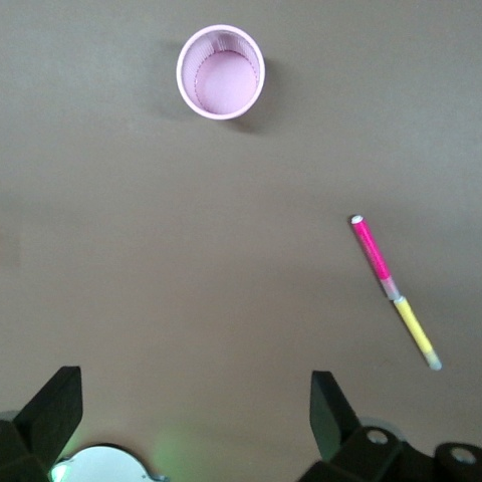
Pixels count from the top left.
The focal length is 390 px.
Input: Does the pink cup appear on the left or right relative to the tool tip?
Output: right
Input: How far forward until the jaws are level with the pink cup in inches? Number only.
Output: 13.0
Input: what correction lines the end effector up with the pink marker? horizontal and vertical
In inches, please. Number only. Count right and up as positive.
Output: [+7.7, +2.0]
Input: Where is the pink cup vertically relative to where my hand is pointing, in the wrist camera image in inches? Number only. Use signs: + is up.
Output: +10.0
